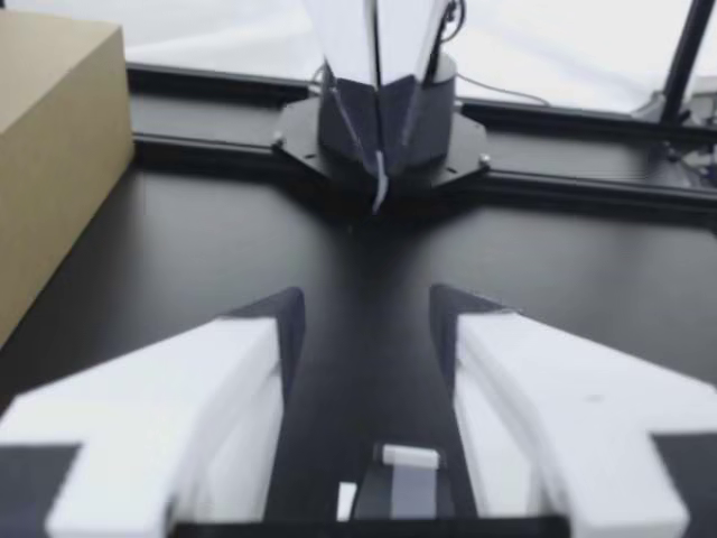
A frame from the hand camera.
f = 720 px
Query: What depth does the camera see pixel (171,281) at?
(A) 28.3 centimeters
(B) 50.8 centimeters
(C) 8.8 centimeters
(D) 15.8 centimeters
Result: (B)
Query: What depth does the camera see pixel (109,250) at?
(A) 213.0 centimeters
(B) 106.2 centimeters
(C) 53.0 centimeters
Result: (C)
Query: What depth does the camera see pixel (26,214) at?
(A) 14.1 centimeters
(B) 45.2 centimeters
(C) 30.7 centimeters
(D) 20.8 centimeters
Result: (B)
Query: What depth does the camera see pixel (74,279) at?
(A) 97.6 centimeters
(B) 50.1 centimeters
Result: (B)
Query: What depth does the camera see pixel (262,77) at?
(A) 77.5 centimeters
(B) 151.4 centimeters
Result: (A)
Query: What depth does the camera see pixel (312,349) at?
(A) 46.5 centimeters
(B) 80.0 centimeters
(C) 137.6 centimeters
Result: (A)
